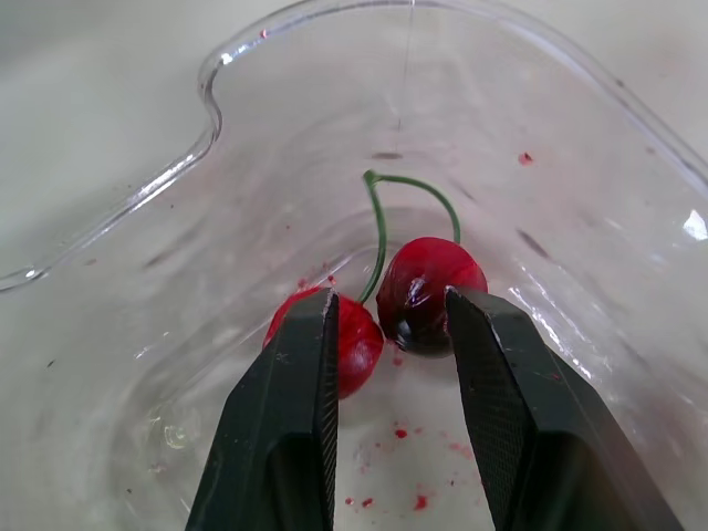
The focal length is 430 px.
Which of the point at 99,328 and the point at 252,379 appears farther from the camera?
the point at 99,328

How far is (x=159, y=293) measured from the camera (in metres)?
0.137

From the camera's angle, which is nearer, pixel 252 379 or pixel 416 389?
pixel 252 379

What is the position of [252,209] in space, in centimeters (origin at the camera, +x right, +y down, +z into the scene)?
(-3.2, -1.9, 14.0)

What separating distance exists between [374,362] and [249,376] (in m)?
0.057

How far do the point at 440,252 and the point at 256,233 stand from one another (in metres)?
0.060

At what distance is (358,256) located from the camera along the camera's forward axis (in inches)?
5.23

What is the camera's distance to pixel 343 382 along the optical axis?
0.382 ft

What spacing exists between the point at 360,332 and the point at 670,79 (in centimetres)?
13.0

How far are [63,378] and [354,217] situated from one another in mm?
103

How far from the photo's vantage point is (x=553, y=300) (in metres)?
0.127

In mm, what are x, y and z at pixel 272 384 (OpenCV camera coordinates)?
(-12, 17, 65)

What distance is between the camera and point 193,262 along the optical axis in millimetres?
138

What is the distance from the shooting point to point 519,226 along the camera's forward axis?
129mm

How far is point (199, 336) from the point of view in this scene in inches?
5.23

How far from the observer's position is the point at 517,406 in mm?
61

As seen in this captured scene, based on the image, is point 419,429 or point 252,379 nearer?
point 252,379

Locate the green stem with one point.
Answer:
(377, 220)
